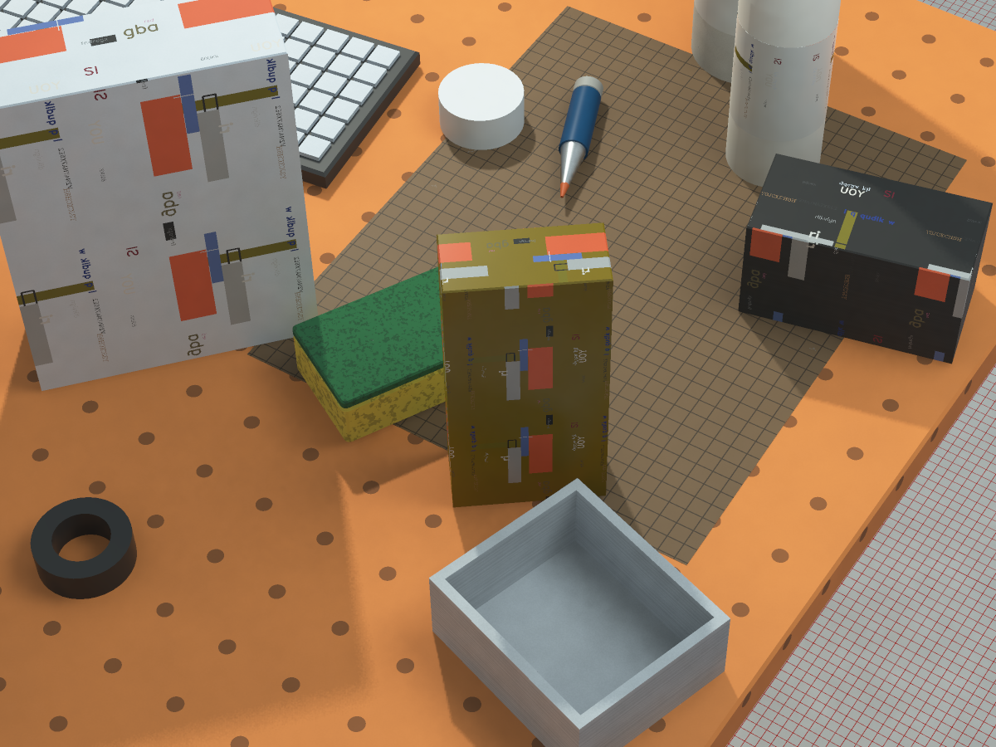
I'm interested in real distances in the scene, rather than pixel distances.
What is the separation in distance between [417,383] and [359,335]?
4.5 centimetres

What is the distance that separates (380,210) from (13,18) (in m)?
0.303

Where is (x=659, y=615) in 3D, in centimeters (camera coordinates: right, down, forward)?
(8.5, 12.8, 116.2)

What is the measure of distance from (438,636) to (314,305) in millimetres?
231

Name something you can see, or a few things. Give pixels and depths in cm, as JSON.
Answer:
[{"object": "sponge", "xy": [376, 356], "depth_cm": 124.5}, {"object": "cap", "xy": [481, 106], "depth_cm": 139.6}]

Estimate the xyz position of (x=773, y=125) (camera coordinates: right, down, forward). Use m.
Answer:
(0.168, -0.151, 1.341)

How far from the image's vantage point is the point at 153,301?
1.250m

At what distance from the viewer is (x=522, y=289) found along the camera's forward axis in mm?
1090

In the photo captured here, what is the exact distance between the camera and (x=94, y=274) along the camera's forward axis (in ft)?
4.008

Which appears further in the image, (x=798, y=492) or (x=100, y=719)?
(x=798, y=492)

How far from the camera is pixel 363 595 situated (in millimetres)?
1182

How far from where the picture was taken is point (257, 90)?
115.5 centimetres

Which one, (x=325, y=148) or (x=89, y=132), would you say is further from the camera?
(x=325, y=148)

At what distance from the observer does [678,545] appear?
1.200m

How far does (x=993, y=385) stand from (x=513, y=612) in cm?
145.2

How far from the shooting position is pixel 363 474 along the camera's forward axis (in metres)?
1.236

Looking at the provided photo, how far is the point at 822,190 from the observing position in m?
1.276

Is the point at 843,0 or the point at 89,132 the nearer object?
the point at 89,132
